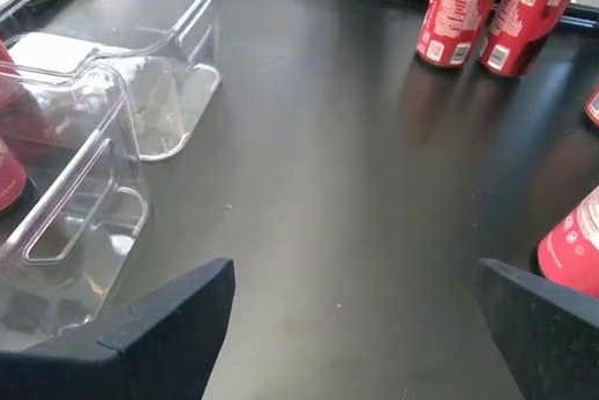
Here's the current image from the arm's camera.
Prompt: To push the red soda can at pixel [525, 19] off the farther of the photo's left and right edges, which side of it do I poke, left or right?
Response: right

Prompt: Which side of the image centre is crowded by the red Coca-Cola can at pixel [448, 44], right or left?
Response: right

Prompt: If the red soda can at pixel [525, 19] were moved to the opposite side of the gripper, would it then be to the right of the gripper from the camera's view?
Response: no

